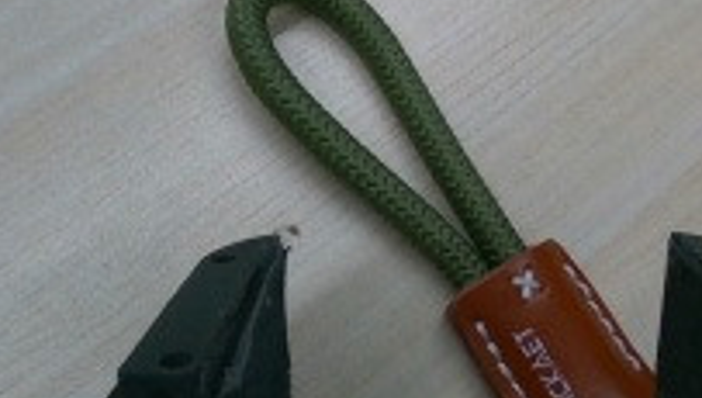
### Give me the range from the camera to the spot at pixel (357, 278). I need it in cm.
13.0 cm.

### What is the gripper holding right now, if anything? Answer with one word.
Nothing

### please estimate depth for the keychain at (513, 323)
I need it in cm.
12.0 cm.

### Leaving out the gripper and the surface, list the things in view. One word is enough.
Keychain

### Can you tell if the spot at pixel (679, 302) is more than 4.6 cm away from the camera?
Yes.

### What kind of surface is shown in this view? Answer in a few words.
Pale wood-grain surface

